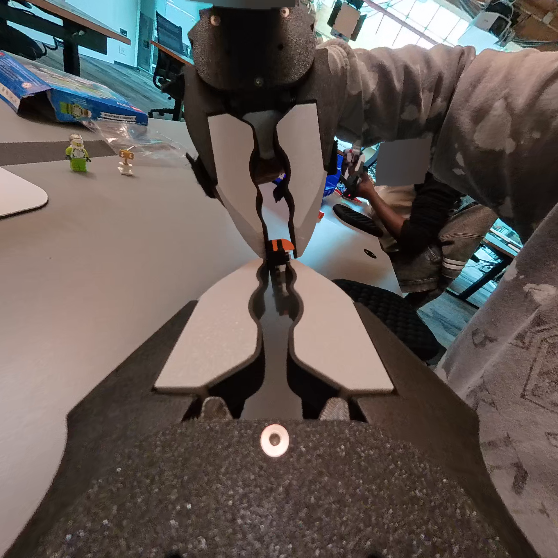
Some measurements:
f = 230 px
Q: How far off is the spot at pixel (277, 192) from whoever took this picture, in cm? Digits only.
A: 20.6
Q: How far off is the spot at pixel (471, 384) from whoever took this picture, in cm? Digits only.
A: 23.2
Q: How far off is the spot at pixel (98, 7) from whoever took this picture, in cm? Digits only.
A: 382.1
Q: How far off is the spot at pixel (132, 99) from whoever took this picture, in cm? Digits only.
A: 330.1
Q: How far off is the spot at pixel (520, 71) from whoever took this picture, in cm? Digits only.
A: 22.4
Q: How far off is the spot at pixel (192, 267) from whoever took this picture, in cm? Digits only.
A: 26.8
